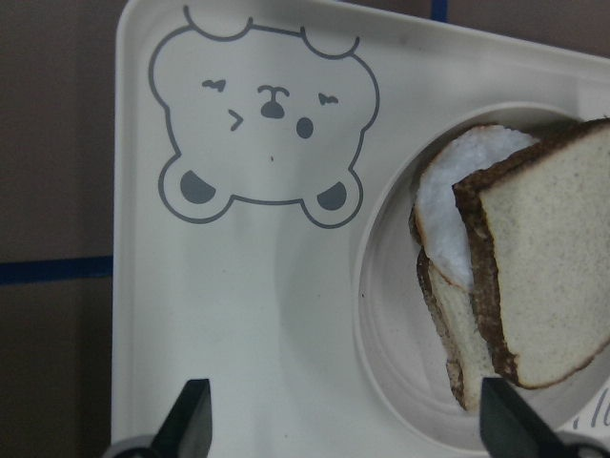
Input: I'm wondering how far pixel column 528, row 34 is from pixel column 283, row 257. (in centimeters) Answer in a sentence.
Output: A string stretched from pixel column 283, row 257 to pixel column 528, row 34 would measure 19.6 centimeters.
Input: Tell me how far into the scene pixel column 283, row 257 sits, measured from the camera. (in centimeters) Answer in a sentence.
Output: Judging by eye, pixel column 283, row 257 is 23.1 centimeters from the camera.
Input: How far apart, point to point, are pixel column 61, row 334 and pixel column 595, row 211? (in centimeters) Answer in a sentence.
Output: Measured in 3D, the distance from pixel column 61, row 334 to pixel column 595, row 211 is 27.0 centimeters.
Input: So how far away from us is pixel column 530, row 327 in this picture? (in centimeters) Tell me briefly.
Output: The scene depth at pixel column 530, row 327 is 22.9 centimeters.
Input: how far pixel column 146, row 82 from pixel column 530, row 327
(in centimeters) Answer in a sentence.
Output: The distance from pixel column 146, row 82 to pixel column 530, row 327 is 22.5 centimeters.
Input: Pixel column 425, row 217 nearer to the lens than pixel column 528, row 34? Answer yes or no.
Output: yes
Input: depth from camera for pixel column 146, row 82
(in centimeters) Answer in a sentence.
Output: From where the picture was taken, pixel column 146, row 82 is about 20.2 centimeters away.
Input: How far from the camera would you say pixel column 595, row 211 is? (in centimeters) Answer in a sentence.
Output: Along the camera's viewing axis, pixel column 595, row 211 is 22.8 centimeters out.
